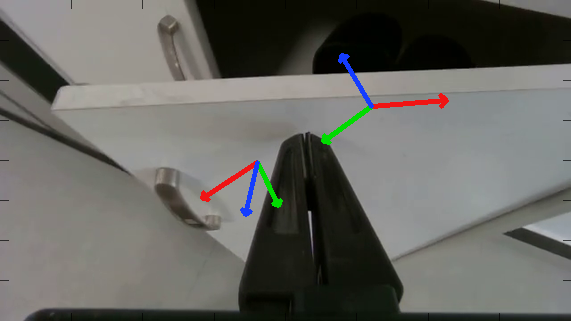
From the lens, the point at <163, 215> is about 88.3 centimeters away.
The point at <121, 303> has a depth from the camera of 78.6 centimeters.
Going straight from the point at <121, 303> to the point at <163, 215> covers 25.4 centimeters.
